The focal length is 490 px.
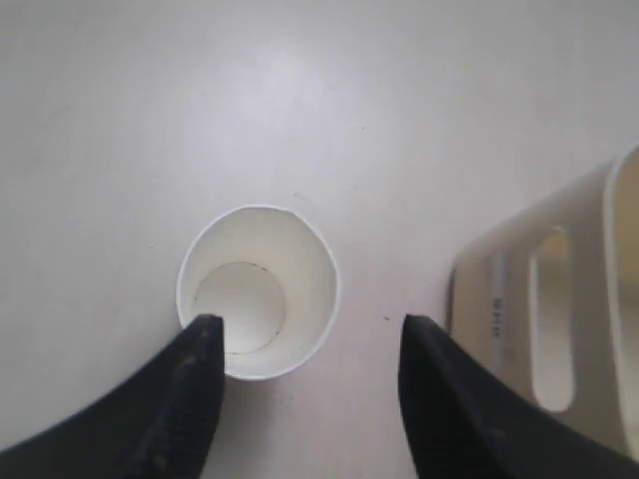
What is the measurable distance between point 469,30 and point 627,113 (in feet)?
0.50

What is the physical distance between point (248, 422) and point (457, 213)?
0.640ft

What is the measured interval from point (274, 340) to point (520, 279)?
136 mm

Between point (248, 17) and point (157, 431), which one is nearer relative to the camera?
point (157, 431)

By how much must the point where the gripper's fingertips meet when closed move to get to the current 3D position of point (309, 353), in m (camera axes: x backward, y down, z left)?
(-0.086, 0.025, 0.003)

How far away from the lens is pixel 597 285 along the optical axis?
0.19 meters

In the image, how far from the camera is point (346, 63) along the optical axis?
369 mm

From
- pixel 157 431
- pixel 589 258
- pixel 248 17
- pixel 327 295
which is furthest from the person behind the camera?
pixel 248 17

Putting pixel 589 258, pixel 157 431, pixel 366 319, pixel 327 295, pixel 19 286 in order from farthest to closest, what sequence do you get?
pixel 366 319
pixel 19 286
pixel 327 295
pixel 589 258
pixel 157 431

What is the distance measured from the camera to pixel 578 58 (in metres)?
0.43

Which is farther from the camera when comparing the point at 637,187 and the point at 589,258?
the point at 637,187

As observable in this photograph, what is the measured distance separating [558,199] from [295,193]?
0.514 ft

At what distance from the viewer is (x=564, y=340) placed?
0.34 meters

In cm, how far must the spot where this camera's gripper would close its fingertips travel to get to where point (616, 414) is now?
11.9

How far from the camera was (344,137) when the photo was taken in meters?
0.35

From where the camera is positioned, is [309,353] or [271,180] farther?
[271,180]

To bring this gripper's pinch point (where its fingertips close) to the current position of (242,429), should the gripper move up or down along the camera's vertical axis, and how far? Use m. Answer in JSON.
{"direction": "down", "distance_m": 0.083}

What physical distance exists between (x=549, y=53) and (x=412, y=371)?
40.2cm

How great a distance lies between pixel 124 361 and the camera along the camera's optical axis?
0.27m

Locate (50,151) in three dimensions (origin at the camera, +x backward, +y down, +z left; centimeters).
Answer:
(-29.5, -4.0, 15.9)

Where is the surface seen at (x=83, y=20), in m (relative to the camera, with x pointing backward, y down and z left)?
(-0.329, -0.131, 0.156)

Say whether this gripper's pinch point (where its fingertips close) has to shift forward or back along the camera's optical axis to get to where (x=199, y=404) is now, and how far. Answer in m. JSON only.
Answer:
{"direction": "back", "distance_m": 0.024}

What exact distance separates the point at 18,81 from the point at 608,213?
12.93 inches

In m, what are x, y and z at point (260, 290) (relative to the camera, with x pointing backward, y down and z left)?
(-0.291, 0.043, 0.034)

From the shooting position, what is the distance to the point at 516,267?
0.807ft

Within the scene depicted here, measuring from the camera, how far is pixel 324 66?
1.191 ft

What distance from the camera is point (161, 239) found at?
292 mm
